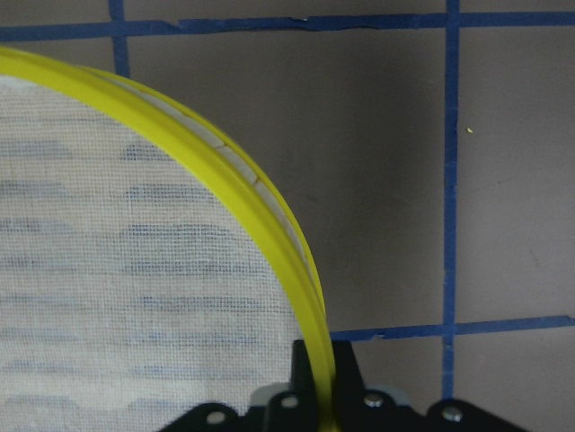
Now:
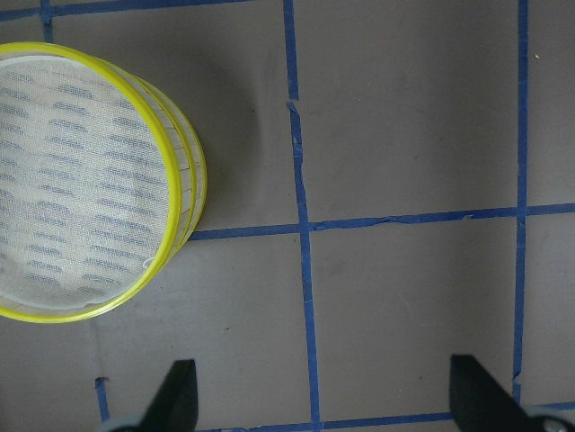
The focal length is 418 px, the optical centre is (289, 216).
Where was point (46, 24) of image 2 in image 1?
out of view
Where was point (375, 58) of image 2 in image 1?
[248, 128]
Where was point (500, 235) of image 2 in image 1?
[421, 359]
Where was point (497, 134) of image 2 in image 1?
[416, 232]
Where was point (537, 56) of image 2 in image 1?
[470, 130]
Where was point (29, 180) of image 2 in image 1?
out of view
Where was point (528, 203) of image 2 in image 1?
[457, 320]
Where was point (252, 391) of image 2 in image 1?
out of view
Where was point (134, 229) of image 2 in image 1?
out of view
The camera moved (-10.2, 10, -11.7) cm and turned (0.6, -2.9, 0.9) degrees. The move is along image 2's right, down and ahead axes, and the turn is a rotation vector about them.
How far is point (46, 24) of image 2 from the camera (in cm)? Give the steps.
Same point in image 1: out of view, so can't triangulate
Estimated depth ~ 41.7 cm
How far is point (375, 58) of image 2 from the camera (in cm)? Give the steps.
Same point in image 1: (248, 128)
Lens distortion: small
Without the rotation = (248, 128) rotated by (-0.6, 2.9, -0.9) degrees = (268, 133)
Disparity in x = 268 - 375 = -107 px
Pixels from centre = 268 - 289 = -21 px
Depth = (focal length * move right - pixels from centre * move ahead) / disparity = (418 * (-10.2) - (-21) * (-11.7)) / (-107) = (-4263.6 - 245.7) / (-107) = -4509.3 / (-107) = 42.1 cm
